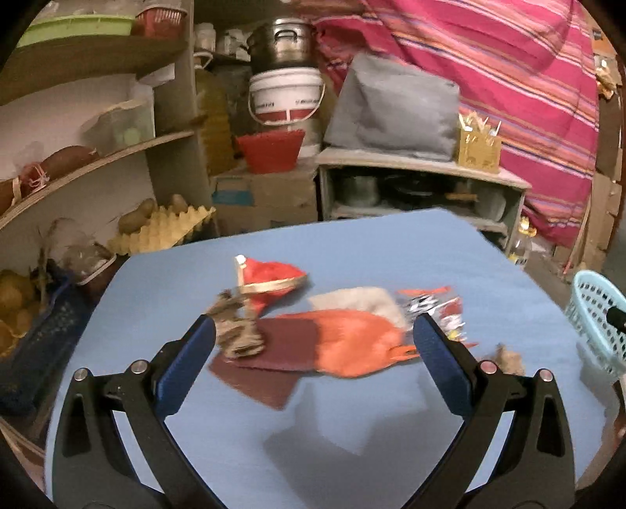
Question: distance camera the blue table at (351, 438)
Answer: The depth is 15.2 cm.

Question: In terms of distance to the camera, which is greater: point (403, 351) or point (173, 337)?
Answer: Point (173, 337), I'd say.

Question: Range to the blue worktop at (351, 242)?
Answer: Looks like 40.3 cm.

